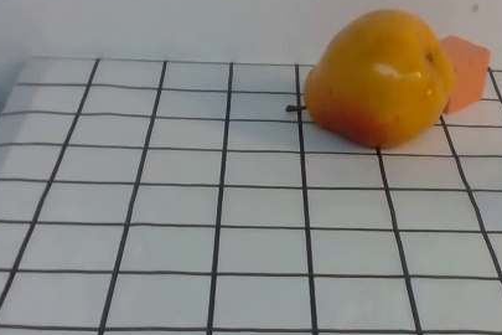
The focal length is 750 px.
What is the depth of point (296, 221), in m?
0.42
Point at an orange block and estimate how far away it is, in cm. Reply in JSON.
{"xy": [469, 56], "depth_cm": 51.5}
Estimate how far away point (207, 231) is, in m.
0.41
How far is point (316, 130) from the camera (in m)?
0.50
